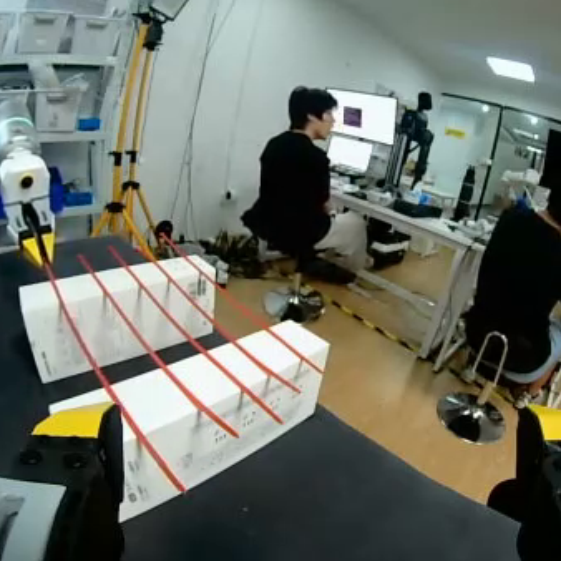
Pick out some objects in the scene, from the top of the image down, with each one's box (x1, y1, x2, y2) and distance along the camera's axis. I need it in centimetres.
white storage bin: [71, 15, 123, 56], 129.4 cm
computer monitor: [329, 88, 397, 144], 232.0 cm
computer monitor: [327, 133, 373, 173], 255.5 cm
white desk: [332, 193, 485, 359], 184.0 cm
white box: [20, 257, 214, 383], 32.7 cm
white box: [50, 322, 329, 523], 25.2 cm
metal stool: [437, 332, 508, 445], 147.1 cm

